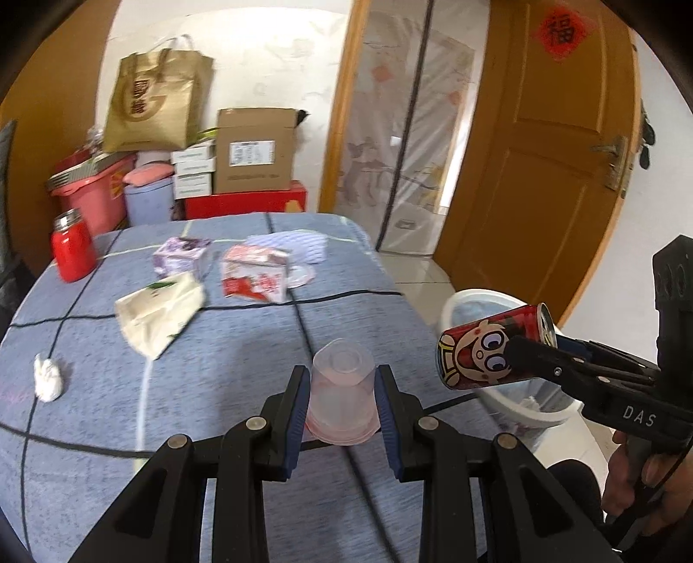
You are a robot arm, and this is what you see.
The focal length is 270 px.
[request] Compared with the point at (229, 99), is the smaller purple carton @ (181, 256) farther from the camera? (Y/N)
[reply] N.
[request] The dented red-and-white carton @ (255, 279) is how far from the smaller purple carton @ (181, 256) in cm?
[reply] Around 11 cm.
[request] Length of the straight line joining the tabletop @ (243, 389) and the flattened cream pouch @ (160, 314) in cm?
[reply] Around 12 cm.
